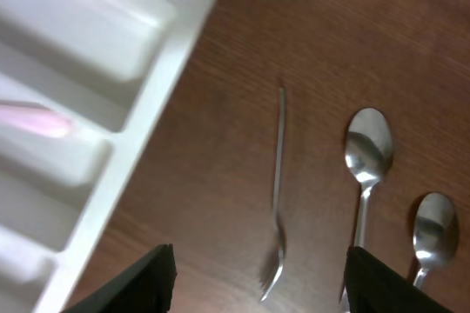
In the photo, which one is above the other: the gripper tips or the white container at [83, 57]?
The white container at [83, 57] appears above the gripper tips in the photo.
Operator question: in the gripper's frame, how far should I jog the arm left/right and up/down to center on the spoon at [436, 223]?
Shift 0.165 m to the right and 0.093 m down.
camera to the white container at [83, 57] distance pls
Around 0.242 m.
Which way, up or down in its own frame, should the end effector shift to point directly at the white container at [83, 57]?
Go up.
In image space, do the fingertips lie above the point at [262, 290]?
Yes.
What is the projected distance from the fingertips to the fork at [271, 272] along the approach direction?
0.125 m ahead.
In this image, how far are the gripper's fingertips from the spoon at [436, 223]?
Roughly 0.235 m.
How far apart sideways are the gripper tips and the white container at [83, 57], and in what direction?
0.151 m to the left, approximately.
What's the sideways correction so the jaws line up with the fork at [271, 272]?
That's 0.014 m to the right.
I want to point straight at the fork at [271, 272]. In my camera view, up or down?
Needs to go down.
